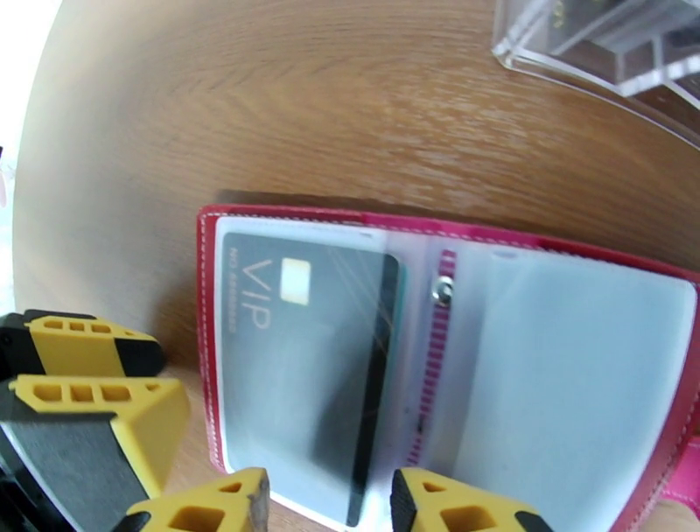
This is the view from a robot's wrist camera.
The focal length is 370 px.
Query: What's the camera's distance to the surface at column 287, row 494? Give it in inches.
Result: It's roughly 5 inches from the lens.
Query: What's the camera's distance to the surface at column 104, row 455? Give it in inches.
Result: It's roughly 3 inches from the lens.
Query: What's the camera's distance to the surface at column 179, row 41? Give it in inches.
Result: It's roughly 5 inches from the lens.
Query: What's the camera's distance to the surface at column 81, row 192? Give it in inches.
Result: It's roughly 7 inches from the lens.
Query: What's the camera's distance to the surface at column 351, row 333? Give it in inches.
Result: It's roughly 4 inches from the lens.
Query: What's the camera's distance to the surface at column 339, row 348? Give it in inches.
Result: It's roughly 4 inches from the lens.
